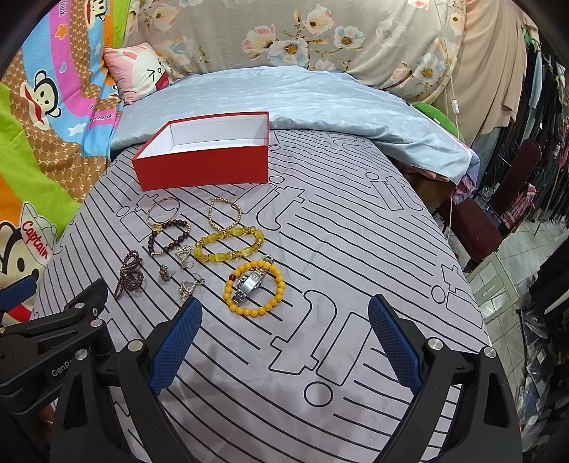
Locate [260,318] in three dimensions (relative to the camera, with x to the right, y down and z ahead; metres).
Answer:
(-0.025, 0.078, 0.206)

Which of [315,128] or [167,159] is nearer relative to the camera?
[167,159]

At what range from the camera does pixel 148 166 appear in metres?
0.289

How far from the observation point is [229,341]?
18.8 centimetres

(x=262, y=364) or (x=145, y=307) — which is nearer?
(x=262, y=364)

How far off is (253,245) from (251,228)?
0.085 feet

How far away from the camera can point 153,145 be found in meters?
0.343

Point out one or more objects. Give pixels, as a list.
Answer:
- purple bead necklace (130, 274)
- yellow glass bead bracelet (229, 242)
- dark red chair (498, 214)
- tiled floor (530, 256)
- orange bead bracelet (254, 289)

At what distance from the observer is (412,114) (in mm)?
740

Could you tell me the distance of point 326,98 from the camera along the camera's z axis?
648mm

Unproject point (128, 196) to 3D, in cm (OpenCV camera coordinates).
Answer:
(-28.1, -7.8, 31.7)

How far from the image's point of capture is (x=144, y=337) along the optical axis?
0.582 feet

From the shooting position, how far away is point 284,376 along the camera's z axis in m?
0.170

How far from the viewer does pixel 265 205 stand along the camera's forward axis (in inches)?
12.14

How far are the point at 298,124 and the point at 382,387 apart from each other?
526 mm

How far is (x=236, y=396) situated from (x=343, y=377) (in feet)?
0.321

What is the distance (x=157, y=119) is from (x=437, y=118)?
3.920ft

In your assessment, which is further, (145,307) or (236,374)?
(145,307)
